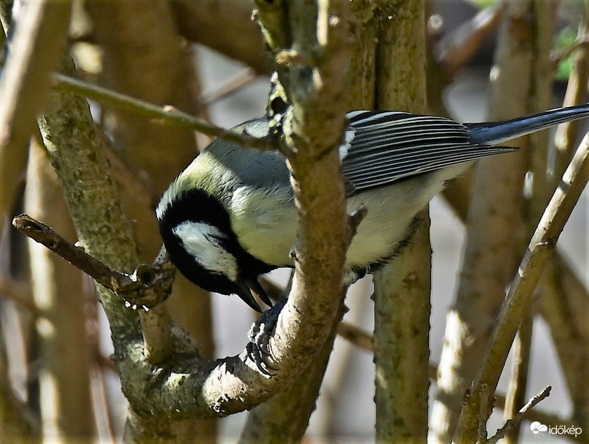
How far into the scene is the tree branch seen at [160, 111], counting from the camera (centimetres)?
about 29.6 centimetres

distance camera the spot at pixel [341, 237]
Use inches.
about 12.9 inches

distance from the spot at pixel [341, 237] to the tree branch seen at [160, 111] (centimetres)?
about 6.9 centimetres

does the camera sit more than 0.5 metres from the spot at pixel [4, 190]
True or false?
false

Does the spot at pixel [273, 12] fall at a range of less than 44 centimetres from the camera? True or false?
true

